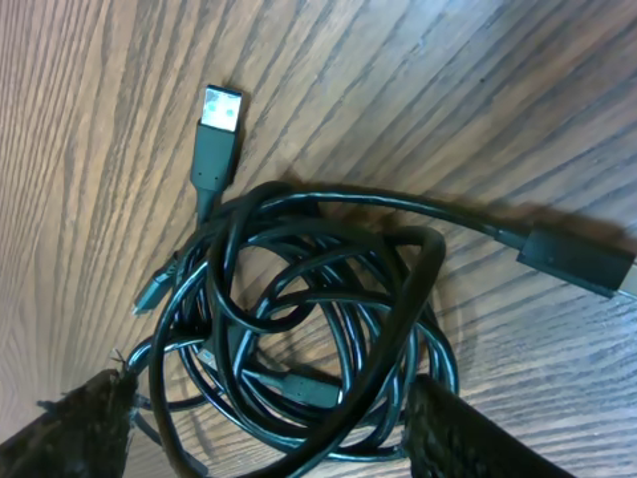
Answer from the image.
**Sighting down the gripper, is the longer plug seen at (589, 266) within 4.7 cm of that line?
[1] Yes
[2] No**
2

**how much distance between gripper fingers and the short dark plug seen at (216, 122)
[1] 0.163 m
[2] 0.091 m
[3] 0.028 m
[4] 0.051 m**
2

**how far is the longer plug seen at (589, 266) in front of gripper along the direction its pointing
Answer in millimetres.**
21 mm

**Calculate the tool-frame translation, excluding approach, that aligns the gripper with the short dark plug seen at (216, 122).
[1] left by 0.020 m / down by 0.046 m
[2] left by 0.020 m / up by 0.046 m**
2

